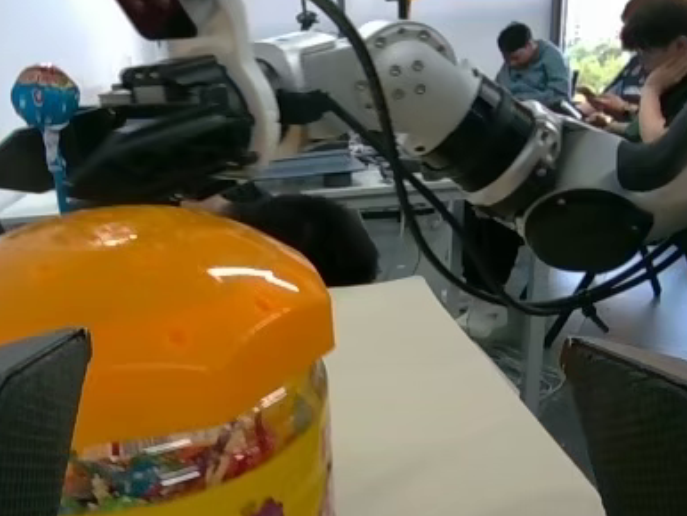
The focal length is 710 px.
the spot at pixel (x=260, y=408) z distance from camera = 18 centimetres
which nearer the spot at pixel (x=298, y=452) vs the spot at pixel (x=638, y=232) = the spot at pixel (x=298, y=452)
camera range to the spot at pixel (x=168, y=317) = 17 centimetres
Distance (the spot at pixel (x=168, y=317), the spot at pixel (x=484, y=159)) = 27 centimetres
